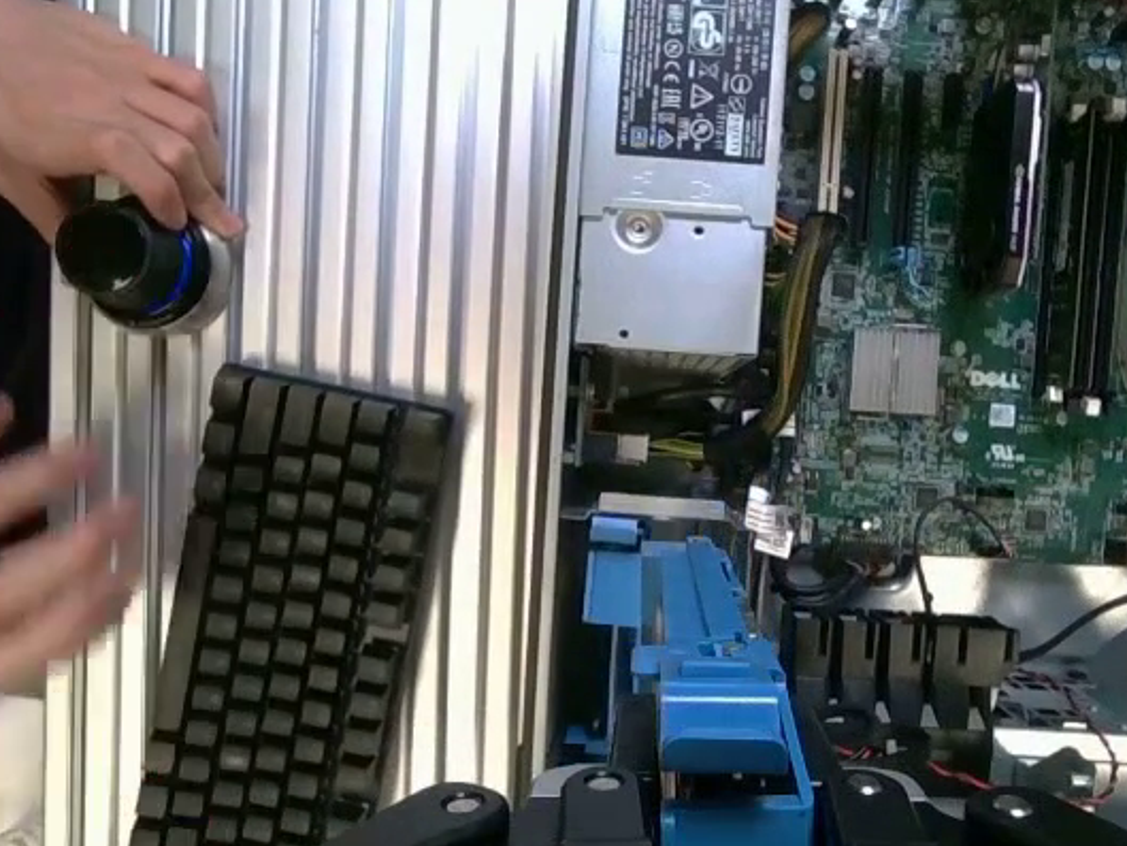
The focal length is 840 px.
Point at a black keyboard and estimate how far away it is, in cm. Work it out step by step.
Location: (318, 476)
Opposite edges: (164, 657), (395, 699)
Size in pixels = √((395 - 164)² + (699 - 657)²) = 235 px
Real size ≈ 12.0 cm
Distance = focal length · real size / size in pixels = 840 · 12.0 / 235 = 42.9 cm
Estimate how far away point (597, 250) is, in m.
0.284
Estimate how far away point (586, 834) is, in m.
0.094
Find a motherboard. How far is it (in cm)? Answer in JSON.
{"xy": [1074, 331], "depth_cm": 42.5}
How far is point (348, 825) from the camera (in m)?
0.431
